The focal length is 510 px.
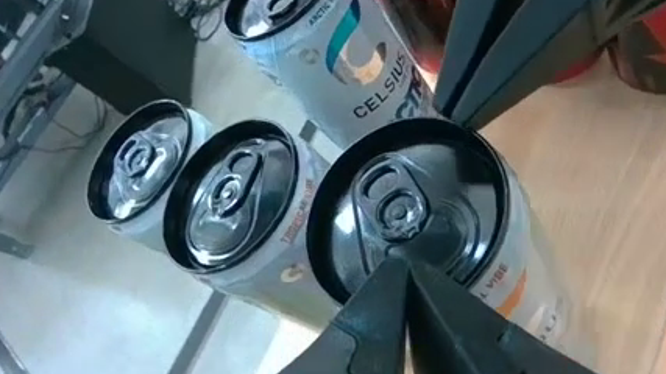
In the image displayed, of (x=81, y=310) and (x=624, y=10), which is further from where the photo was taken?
(x=81, y=310)

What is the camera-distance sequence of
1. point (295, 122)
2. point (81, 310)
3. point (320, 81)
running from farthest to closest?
point (81, 310) > point (295, 122) > point (320, 81)

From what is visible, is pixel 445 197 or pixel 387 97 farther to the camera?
pixel 387 97

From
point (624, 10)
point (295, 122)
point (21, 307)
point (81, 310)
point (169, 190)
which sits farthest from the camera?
point (21, 307)

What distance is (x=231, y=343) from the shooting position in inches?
63.71

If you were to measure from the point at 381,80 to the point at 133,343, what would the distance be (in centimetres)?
190.8

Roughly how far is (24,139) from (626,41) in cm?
287.1

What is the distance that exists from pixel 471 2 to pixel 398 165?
0.138 feet

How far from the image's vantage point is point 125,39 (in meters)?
2.133

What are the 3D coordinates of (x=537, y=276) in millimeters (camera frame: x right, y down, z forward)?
(53, 23, 127)

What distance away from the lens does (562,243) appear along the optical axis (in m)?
0.249

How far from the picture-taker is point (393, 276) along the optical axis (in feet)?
0.310

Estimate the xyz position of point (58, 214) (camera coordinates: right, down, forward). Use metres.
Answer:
(-1.357, 0.136, 2.567)

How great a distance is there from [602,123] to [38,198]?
118.30 inches

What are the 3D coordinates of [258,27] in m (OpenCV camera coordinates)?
(-0.028, -0.061, 0.196)

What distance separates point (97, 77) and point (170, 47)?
407 millimetres

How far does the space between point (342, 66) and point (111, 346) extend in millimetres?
2009

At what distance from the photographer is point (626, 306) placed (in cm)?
22.1

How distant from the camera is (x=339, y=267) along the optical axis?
12.9 centimetres

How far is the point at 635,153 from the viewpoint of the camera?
25.0 cm

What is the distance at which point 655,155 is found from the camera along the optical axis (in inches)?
9.61

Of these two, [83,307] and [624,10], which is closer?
[624,10]

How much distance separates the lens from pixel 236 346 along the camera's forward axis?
160.7 cm
